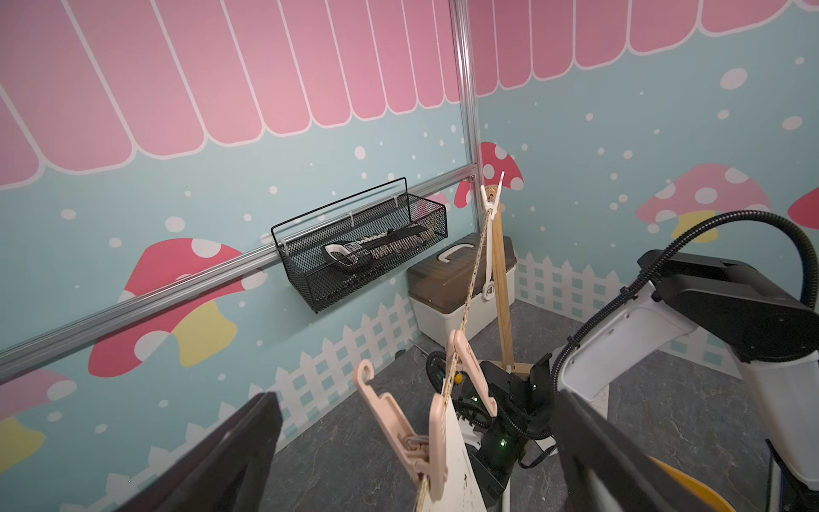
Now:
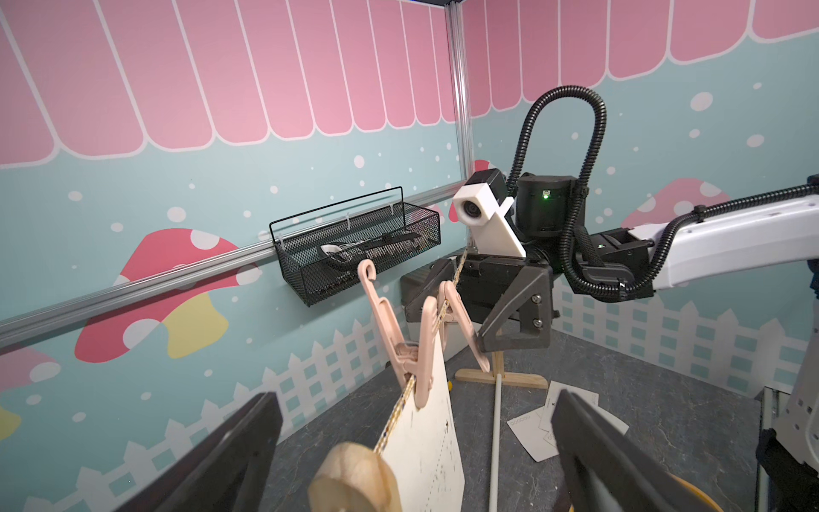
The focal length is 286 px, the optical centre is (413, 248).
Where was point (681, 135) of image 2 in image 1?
[708, 116]
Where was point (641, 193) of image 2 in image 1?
[660, 179]
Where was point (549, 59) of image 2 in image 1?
[562, 31]
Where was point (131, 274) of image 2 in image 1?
[135, 289]
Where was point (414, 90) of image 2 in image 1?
[415, 70]
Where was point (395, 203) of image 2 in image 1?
[399, 194]
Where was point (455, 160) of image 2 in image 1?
[460, 143]
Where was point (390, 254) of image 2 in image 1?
[396, 252]
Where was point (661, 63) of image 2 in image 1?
[690, 35]
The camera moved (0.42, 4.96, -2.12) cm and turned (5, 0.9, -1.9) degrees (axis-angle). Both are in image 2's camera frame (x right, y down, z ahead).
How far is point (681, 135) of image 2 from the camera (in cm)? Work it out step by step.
Same point in image 1: (708, 116)
Lens distortion: small, but non-square pixels can throw off triangulation
Estimated depth: about 57.8 cm
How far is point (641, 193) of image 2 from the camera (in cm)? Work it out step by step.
Same point in image 1: (660, 179)
Lens distortion: small
With the camera's turn undone = (660, 179) rotated by (-5, -0.9, 1.9) degrees = (650, 214)
Parallax in y = 214 - 193 = 21 px
Pixels from centre = 214 - 248 = -34 px
Depth = (focal length * move down - pixels from centre * move ahead) / parallax = (286 * 4.96 - (-34) * (-2.12)) / 21 = (1418.56 - 72.08) / 21 = 1346.48 / 21 = 64.1 cm
